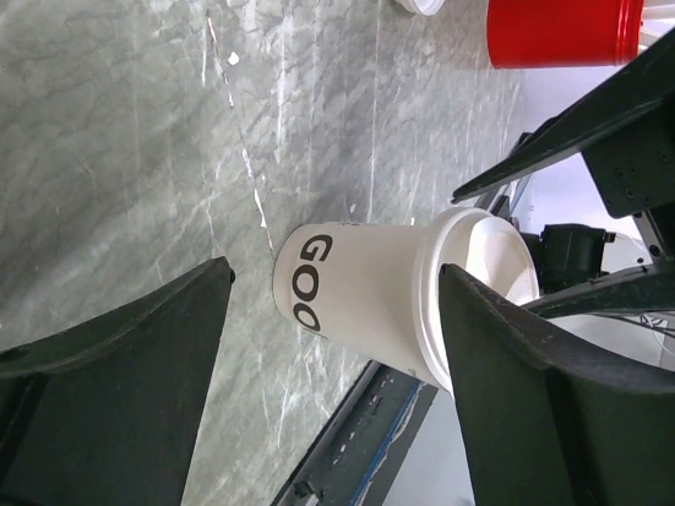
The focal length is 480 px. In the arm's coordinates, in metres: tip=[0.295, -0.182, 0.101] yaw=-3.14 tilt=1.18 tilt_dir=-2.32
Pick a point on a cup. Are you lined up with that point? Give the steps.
Cup: at (366, 299)
Spot straight below the gripper: (146, 239)
Error right in the image ≈ 0.071 m
Error up in the image ≈ -0.032 m
Image right, in the arm's axes = (cos(yaw), sin(yaw)) = (cos(-3.14), sin(-3.14)) = (-1.000, -0.002)
Image up, in the arm's axes = (-sin(yaw), cos(yaw)) = (0.002, -1.000)
Move = error right · image right + error up · image up = 0.071 · (-1.000, -0.002) + (-0.032) · (0.002, -1.000) = (-0.071, 0.032) m
New position = tip + move = (0.295, -0.182) + (-0.071, 0.032) = (0.224, -0.150) m
Distance to move = √((-0.071)² + 0.032²) = 0.078 m
Lined up (within 0.02 m)? 0.078 ≥ 0.02, so no
